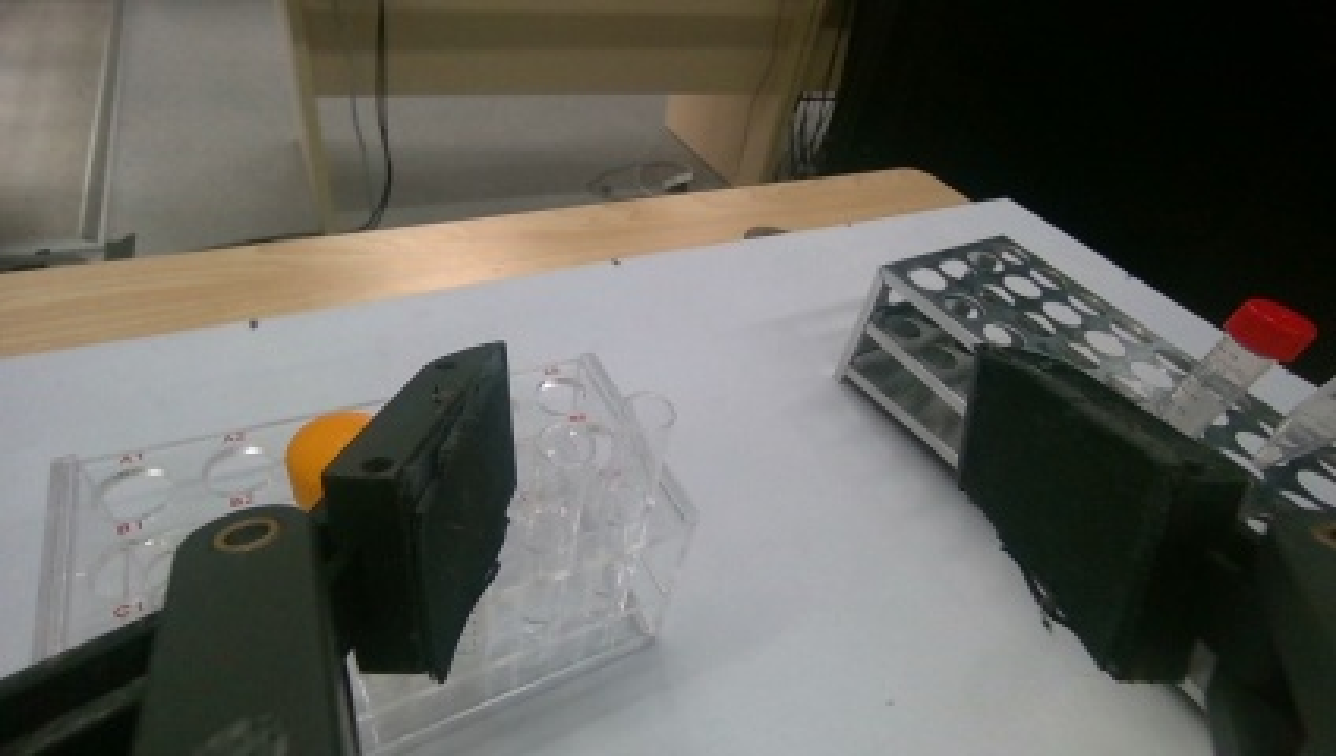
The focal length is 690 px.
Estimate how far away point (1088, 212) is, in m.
1.102
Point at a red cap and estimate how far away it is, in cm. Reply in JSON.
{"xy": [1265, 322], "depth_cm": 21.8}
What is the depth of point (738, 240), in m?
0.511
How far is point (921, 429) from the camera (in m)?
0.334
